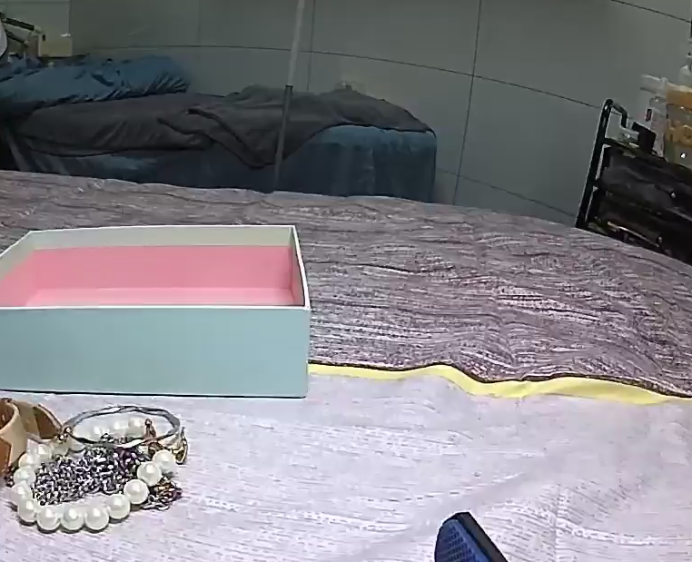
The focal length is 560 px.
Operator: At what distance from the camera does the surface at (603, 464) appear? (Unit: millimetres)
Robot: 220 millimetres, roughly.
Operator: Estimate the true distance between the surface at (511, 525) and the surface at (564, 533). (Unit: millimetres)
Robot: Around 25 millimetres.
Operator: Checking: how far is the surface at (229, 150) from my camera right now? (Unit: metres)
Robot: I'd say 1.113 metres.
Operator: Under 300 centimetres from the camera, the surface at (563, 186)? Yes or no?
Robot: Yes.
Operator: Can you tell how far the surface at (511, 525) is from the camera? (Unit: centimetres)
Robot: About 18.2 centimetres.
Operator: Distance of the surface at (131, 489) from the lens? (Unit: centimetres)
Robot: 18.8 centimetres or so.
